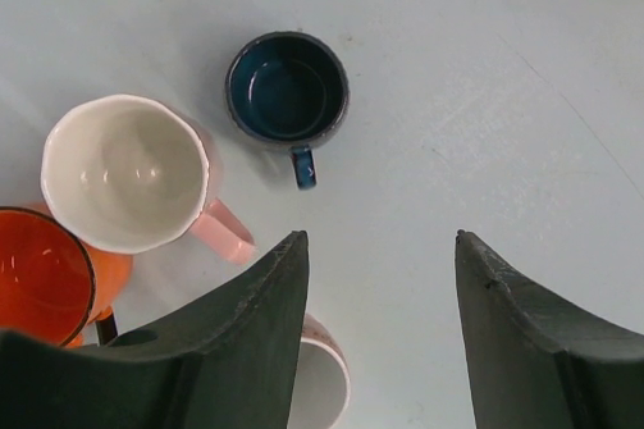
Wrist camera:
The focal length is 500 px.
(1) If I put my fingers on the left side of the orange mug at (44, 284), from the camera's view, are they between the orange mug at (44, 284) and the pink handle at (218, 227)?
Solution: No
(2) If you had to nudge the dark blue mug at (286, 86) into the gripper's reach, which direction, left or right, in the camera frame would you nudge it?
Solution: Right
(3) If image x increased to the left instead, would the x of the orange mug at (44, 284) minus the x of the dark blue mug at (286, 86) be negative or positive?
Solution: Positive
(4) When listing objects in order starting from the image's left edge, does the pink handle at (218, 227) come after or before the gripper?
Solution: Before
